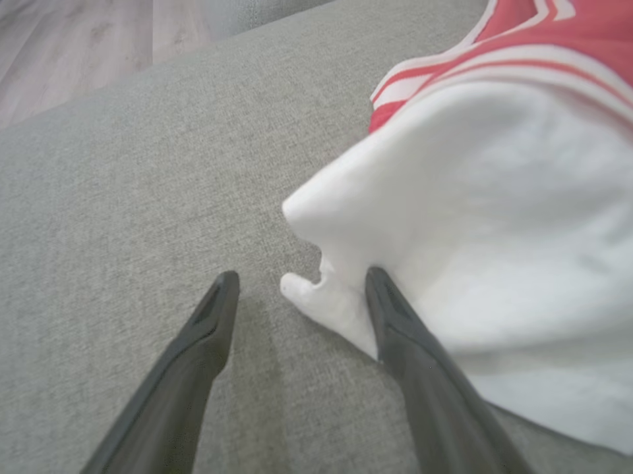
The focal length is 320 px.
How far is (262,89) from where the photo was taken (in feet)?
0.58

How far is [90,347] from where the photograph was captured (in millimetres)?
103

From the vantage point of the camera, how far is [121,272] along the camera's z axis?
4.68 inches

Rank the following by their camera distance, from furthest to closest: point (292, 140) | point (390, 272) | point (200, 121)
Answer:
point (200, 121)
point (292, 140)
point (390, 272)

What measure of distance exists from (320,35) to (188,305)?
0.19 meters

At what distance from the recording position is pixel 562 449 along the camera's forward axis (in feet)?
0.24

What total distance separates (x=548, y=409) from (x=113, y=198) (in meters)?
0.18

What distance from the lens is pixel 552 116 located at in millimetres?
73

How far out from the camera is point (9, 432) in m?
0.09

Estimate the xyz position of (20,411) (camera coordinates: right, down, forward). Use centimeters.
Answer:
(-9.7, 5.7, 9.4)

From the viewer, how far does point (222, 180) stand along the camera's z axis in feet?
0.46

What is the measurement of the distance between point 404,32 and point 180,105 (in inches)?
5.29

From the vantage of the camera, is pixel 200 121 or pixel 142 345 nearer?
pixel 142 345

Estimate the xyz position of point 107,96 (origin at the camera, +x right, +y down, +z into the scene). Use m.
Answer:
(-0.152, -0.102, 0.227)

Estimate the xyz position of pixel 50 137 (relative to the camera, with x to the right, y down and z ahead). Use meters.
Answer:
(-0.176, -0.066, 0.203)

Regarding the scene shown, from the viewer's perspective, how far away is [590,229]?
75 mm

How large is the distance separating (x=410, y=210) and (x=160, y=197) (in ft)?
0.35

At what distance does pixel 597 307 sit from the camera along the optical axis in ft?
0.24

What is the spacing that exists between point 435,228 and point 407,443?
0.184 feet

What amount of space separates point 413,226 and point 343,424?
0.06m

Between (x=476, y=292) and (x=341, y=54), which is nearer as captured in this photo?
(x=476, y=292)

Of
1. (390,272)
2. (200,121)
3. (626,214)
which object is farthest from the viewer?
(200,121)

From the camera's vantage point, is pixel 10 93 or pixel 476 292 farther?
pixel 10 93
